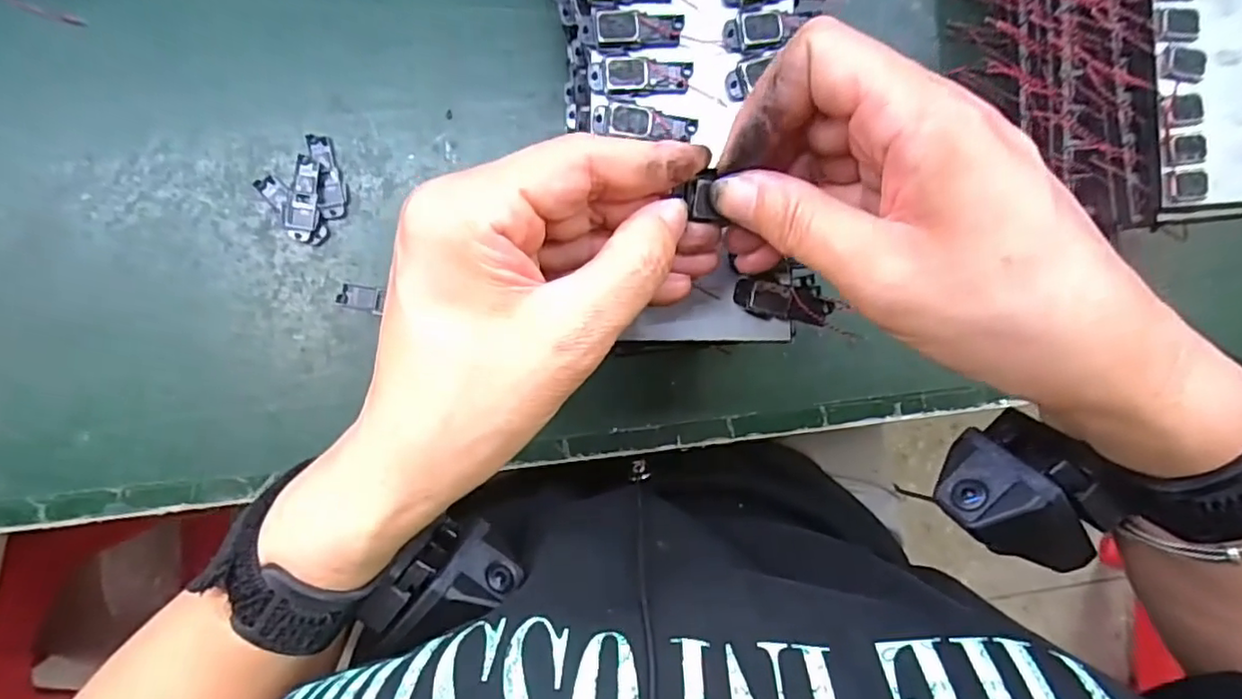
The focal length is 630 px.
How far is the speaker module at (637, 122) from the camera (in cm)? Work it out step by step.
Opposite edges: (590, 117), (697, 129)
Physical size ≈ 4.2 cm
Size in pixels = √((697 - 590)² + (129 - 117)²) = 108 px
Depth = focal length · physical size / size in pixels = 630 · 4.2 / 108 = 24.5 cm
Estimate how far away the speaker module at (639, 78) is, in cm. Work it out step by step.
Opposite edges: (586, 75), (691, 75)
Physical size ≈ 4.1 cm
Size in pixels = 691 - 586 = 105 px
Depth = focal length · physical size / size in pixels = 630 · 4.1 / 105 = 24.6 cm
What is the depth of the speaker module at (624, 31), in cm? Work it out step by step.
Opposite edges: (578, 27), (682, 27)
Physical size ≈ 4.0 cm
Size in pixels = 682 - 578 = 104 px
Depth = focal length · physical size / size in pixels = 630 · 4.0 / 104 = 24.2 cm
